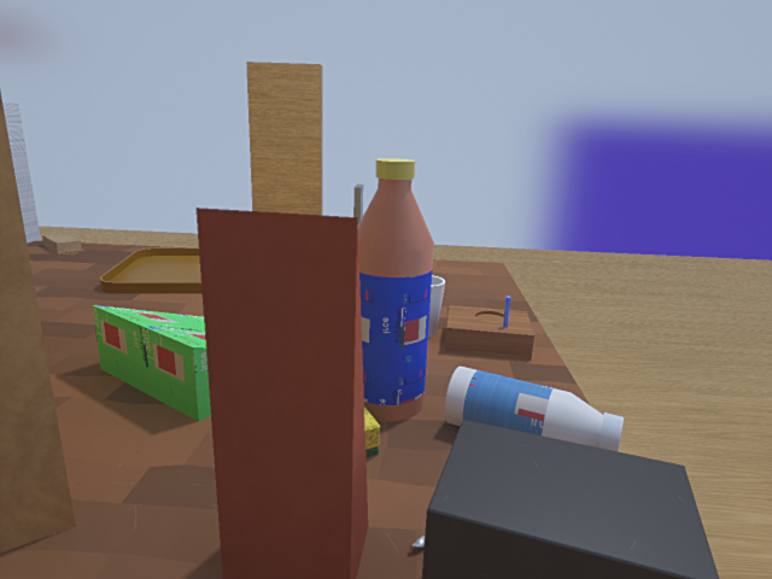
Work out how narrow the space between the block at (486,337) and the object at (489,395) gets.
Roughly 11.1 cm.
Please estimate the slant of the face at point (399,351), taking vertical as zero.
Roughly 0 degrees.
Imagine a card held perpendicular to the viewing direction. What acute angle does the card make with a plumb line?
Roughly 18 degrees.
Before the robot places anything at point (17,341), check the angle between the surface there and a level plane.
Roughly 90 degrees.
